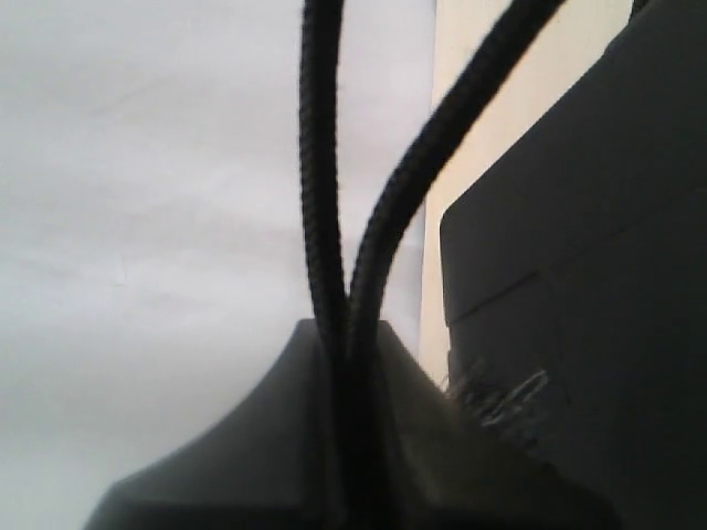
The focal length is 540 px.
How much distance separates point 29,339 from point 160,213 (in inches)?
5.34

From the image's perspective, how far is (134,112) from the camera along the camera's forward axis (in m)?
0.469

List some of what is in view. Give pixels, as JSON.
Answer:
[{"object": "case", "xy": [586, 287]}, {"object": "cord", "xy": [322, 199]}]

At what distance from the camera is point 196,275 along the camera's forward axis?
457 millimetres

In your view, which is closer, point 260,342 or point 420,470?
point 420,470

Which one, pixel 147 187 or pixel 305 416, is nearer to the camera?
pixel 305 416

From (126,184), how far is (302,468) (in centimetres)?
44.2

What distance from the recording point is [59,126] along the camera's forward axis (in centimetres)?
45.1

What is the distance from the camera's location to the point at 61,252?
1.425 ft

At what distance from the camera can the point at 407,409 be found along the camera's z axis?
0.259ft

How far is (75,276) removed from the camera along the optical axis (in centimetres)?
43.4

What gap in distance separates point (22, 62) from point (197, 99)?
13.9 centimetres

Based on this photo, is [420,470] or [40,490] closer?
[420,470]

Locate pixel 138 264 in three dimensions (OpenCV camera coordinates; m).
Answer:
(-0.174, 0.020, 0.447)

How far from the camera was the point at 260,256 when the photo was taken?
47.4cm

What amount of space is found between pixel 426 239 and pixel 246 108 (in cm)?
20.3

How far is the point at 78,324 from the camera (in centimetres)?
42.7

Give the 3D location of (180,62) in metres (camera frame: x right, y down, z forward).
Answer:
(-0.152, -0.158, 0.486)
